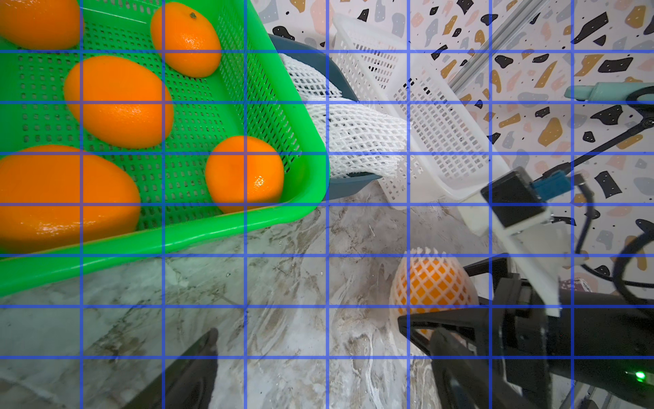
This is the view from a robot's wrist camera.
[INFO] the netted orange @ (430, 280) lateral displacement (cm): right by 9.8
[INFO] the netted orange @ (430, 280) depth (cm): 21.1
